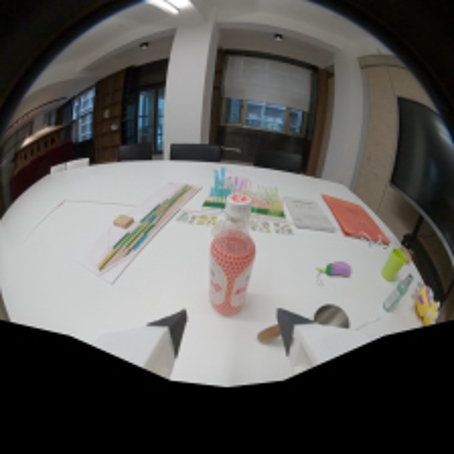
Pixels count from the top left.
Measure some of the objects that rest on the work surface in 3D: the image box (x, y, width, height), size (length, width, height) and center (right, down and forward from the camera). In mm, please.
pink drink bottle: [211, 195, 44, 121], [55, 39, 221], [5, 70, 251] mm

